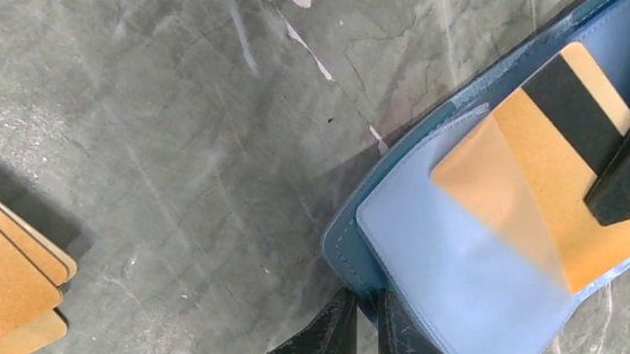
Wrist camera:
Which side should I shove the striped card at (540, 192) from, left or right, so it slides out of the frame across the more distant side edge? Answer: Right.
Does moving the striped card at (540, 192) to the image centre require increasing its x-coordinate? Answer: No.
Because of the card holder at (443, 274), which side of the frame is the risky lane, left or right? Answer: Right.
